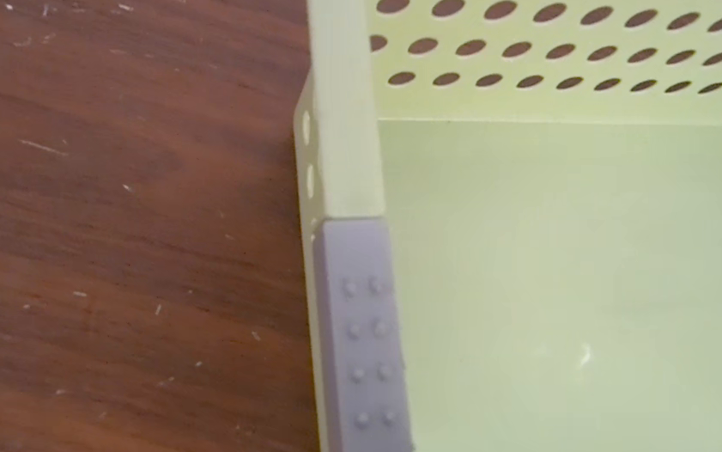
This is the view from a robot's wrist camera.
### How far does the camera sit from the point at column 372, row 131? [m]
0.106 m

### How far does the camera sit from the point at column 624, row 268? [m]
0.223 m

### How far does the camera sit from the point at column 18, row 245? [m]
0.159 m

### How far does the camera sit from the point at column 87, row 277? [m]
0.163 m

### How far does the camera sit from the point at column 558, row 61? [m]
0.193 m

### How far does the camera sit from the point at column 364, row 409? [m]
0.092 m

